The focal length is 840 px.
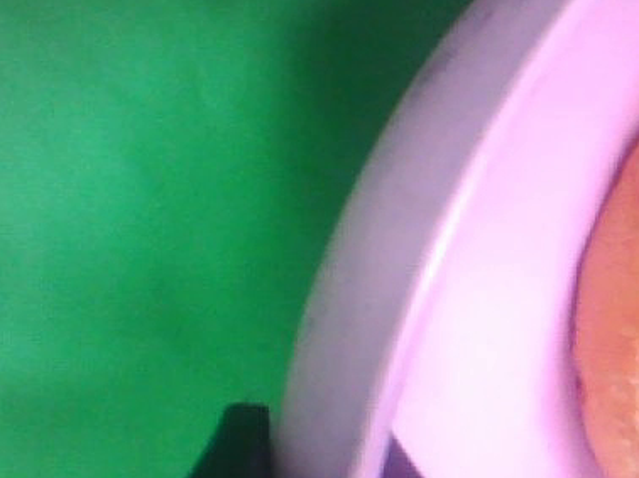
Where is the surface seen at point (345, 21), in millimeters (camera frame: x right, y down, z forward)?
(6, -51, 197)

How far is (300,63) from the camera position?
192 millimetres

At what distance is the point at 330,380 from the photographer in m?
0.09

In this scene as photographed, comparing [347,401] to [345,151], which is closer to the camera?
[347,401]

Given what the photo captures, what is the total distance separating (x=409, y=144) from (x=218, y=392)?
119 millimetres

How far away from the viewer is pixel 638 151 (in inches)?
5.79

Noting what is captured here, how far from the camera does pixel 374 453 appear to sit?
85 millimetres

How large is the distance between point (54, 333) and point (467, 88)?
0.11 metres

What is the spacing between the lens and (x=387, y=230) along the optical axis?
8.6cm

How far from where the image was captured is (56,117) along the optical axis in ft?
0.52

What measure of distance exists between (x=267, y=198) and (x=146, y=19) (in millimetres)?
48

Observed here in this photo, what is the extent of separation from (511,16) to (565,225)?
0.06 meters

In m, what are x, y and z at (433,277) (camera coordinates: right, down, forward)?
(0.011, 0.004, 0.080)

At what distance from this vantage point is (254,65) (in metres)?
0.18

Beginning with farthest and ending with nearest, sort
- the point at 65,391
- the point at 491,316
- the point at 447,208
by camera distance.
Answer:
1. the point at 65,391
2. the point at 491,316
3. the point at 447,208

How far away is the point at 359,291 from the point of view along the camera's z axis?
0.09 meters

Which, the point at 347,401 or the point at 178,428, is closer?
the point at 347,401

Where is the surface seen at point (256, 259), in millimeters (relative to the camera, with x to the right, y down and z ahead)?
(-15, 5, 195)

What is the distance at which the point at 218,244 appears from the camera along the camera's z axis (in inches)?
7.40

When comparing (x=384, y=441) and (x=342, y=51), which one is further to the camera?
(x=342, y=51)

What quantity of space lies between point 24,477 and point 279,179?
0.273 ft

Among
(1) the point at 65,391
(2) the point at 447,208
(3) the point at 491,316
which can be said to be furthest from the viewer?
(1) the point at 65,391

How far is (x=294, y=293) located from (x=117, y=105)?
0.209ft
